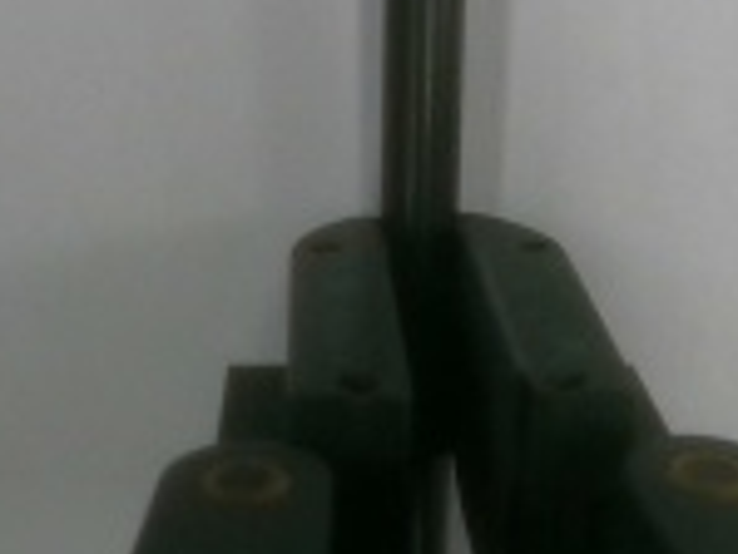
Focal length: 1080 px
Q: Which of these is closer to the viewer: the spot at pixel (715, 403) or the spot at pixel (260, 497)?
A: the spot at pixel (260, 497)
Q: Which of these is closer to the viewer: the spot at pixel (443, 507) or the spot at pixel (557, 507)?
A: the spot at pixel (557, 507)
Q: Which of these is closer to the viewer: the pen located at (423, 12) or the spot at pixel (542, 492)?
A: the spot at pixel (542, 492)
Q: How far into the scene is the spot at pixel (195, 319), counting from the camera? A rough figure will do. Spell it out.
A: one hundred fifteen millimetres
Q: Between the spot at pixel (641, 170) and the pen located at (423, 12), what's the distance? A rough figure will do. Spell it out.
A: twenty-nine millimetres
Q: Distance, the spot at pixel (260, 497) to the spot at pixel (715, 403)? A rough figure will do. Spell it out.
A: sixty-seven millimetres
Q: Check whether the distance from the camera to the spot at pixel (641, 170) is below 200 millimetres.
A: yes
